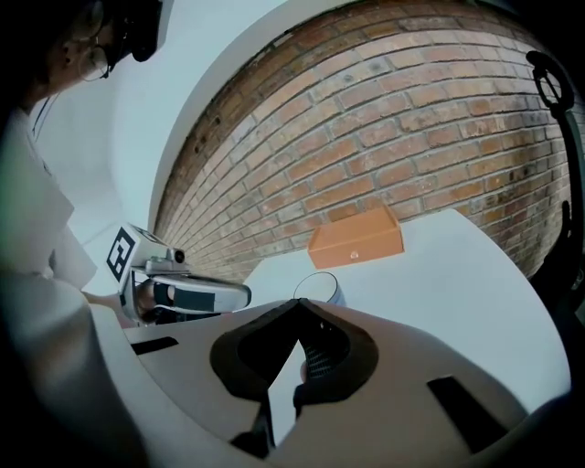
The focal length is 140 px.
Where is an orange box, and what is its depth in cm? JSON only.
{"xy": [366, 236], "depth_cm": 30.1}
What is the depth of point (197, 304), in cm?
10.8
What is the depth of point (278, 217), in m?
0.529
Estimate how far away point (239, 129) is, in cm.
40.1
